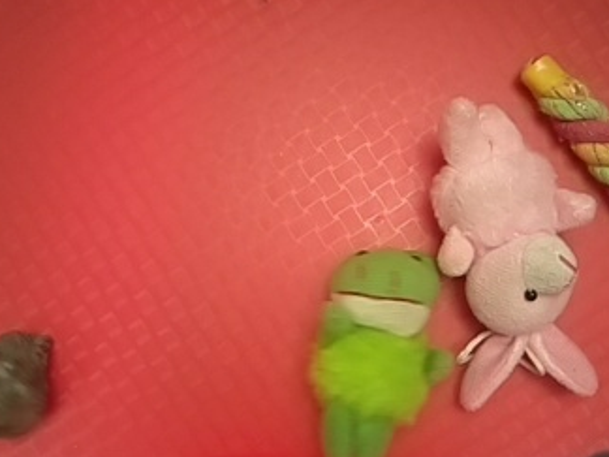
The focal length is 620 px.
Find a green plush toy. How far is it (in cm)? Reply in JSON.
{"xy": [376, 367], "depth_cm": 20.7}
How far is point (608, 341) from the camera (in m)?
0.227
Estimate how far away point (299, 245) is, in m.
0.237
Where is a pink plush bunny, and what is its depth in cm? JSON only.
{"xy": [502, 207], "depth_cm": 21.0}
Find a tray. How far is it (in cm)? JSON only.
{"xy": [168, 57], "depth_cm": 23.9}
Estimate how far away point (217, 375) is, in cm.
23.9
